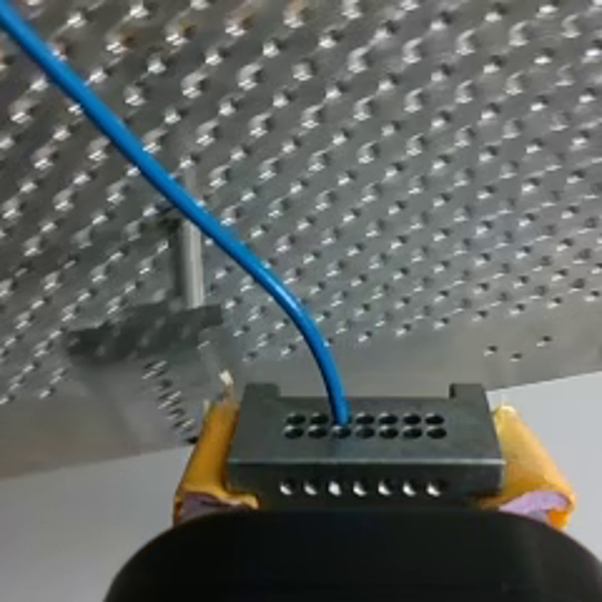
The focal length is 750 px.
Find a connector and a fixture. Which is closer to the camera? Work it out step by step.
Connector: pixel (364, 442), depth: about 11.4 cm
Fixture: pixel (144, 337), depth: about 35.7 cm
Depths: 11.4 < 35.7
Answer: connector
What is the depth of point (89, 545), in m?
0.487
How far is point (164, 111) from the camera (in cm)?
27.5
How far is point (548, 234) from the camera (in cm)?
35.7
